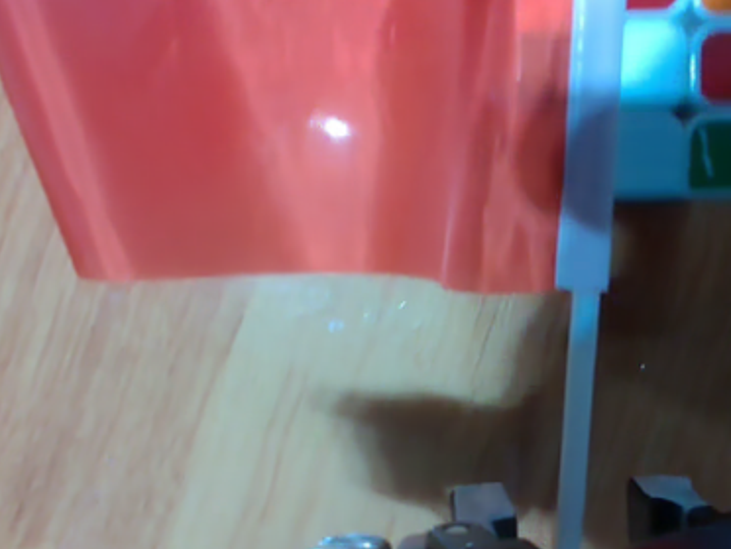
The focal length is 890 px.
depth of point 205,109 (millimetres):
240
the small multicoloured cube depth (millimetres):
183
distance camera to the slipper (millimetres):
Not in frame
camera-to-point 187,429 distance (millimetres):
260
